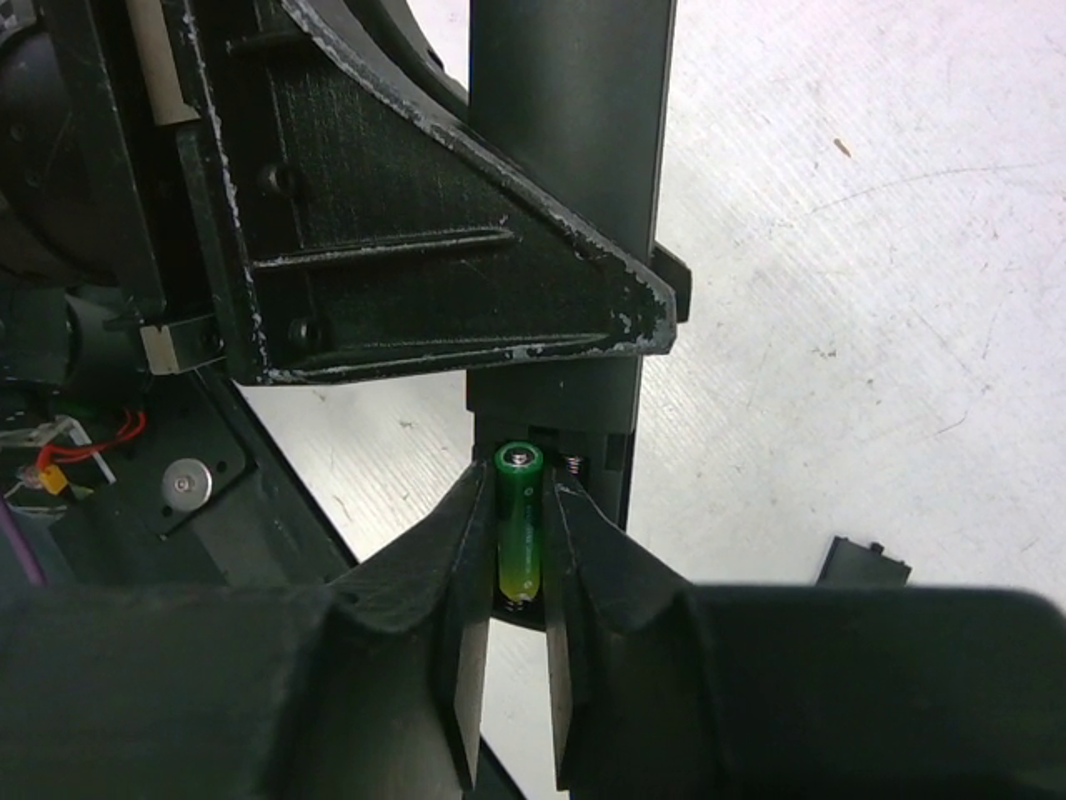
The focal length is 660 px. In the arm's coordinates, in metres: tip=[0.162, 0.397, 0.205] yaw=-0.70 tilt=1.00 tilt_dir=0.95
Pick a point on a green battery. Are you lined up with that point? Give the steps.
Green battery: at (520, 462)
Where the gripper would land if lowered straight down: (516, 480)
Offset right in the picture ~ 0.002 m
Offset up in the picture ~ 0.004 m
Picture right, in the arm's axes = (cos(yaw), sin(yaw)) = (cos(-0.70), sin(-0.70)) = (0.765, -0.644)
Picture up, in the arm's axes = (-sin(yaw), cos(yaw)) = (0.644, 0.765)
Move = offset right * picture right + offset up * picture up = 0.002 * (0.765, -0.644) + 0.004 * (0.644, 0.765) = (0.004, 0.002) m
New position = tip + move = (0.162, 0.397) + (0.004, 0.002) = (0.166, 0.399) m
Distance to move = sqrt(0.004**2 + 0.002**2) = 0.004 m
Lined up (within 0.02 m)? 0.004 < 0.02, so yes
